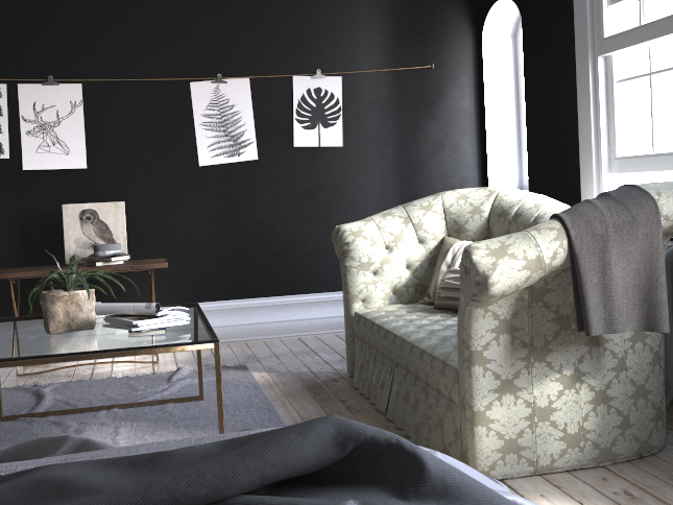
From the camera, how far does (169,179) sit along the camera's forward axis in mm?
7305

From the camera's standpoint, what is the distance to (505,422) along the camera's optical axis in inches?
141

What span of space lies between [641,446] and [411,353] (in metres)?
1.13

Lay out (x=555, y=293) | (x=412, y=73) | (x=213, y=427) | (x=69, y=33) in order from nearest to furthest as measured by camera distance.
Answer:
(x=555, y=293)
(x=213, y=427)
(x=69, y=33)
(x=412, y=73)

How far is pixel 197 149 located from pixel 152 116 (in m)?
0.42

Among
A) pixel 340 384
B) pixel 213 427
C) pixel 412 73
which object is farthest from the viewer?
pixel 412 73

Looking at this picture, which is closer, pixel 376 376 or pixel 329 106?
pixel 376 376

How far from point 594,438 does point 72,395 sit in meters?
3.30

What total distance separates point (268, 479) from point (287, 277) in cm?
618

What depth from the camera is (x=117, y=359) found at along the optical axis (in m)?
6.93

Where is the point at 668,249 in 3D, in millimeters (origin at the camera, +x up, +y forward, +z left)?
(12, 4494, -1642)

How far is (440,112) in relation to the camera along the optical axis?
25.4 feet

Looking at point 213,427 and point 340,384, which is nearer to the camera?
point 213,427

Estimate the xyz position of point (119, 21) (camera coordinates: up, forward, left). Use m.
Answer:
(1.77, 7.16, 1.66)

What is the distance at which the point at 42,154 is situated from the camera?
279 inches

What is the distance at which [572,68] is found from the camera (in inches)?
240

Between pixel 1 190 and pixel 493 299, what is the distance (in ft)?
15.8

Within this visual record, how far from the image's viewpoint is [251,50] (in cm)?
738

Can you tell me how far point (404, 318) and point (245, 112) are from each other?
9.82 feet

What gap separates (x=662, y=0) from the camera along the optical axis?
15.9 ft

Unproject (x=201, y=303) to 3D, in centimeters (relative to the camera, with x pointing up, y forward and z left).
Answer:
(-40, 741, 106)

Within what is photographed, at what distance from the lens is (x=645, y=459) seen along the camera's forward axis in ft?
12.3
